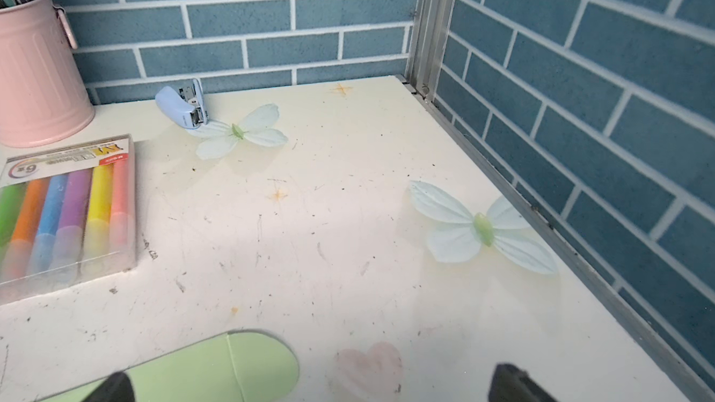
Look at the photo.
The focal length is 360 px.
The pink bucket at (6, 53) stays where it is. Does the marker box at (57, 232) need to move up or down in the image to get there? up
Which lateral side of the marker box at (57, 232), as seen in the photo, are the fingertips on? right
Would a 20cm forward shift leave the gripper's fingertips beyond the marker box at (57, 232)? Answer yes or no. yes
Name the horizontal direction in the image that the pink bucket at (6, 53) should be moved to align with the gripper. right
